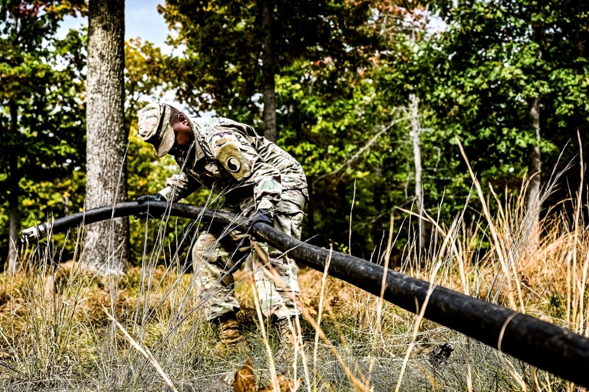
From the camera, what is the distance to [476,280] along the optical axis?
2.34 meters

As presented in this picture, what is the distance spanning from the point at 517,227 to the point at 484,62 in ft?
27.8

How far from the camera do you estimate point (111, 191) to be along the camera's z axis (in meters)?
5.57

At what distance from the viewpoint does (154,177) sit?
2172 centimetres

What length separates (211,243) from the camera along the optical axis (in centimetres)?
329

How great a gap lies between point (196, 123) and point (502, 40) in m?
8.68

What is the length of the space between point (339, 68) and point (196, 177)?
7815 millimetres

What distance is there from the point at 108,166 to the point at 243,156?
10.8ft

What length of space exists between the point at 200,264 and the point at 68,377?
0.80 m

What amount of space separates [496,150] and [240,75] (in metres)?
6.02

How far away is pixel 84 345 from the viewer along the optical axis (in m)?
2.65

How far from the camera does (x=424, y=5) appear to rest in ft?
35.0

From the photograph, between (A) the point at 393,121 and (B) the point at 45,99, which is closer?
(B) the point at 45,99

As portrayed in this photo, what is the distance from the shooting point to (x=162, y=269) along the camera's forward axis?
6.49 m

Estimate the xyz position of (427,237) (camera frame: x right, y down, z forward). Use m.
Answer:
(6.81, 2.14, 23.16)

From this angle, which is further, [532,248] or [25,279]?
[532,248]

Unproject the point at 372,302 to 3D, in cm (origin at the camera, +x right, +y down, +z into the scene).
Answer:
(58, 79, 336)

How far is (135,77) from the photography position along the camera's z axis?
12.9 meters

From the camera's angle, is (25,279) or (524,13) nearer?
(25,279)

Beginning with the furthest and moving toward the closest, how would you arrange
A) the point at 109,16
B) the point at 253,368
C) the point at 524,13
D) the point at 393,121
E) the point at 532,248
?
the point at 393,121
the point at 524,13
the point at 109,16
the point at 532,248
the point at 253,368

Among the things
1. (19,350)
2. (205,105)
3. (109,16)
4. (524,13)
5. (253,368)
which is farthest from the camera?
(205,105)

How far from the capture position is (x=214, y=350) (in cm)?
271

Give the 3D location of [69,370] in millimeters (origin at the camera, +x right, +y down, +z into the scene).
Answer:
(-1034, 803, 2084)
